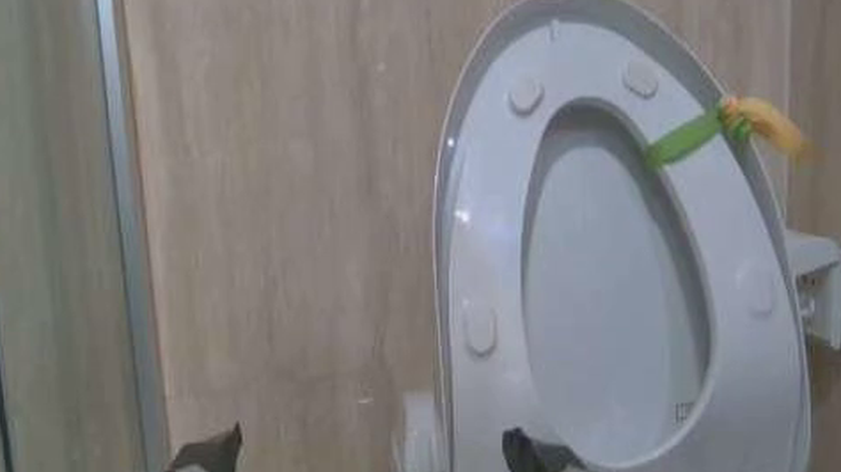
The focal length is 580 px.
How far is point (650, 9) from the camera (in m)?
0.91
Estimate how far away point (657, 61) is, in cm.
64.9
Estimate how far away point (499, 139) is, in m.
0.63
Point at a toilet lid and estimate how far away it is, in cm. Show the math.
Position in the image: (616, 295)
Endpoints: (437, 265), (783, 245)
Size in the image = sqrt((783 - 437)^2 + (265 - 245)^2) = 347 px
Real size ≈ 36.8 cm
Depth = focal length * real size / size in the image = 580 * 36.8 / 347 = 61.5 cm
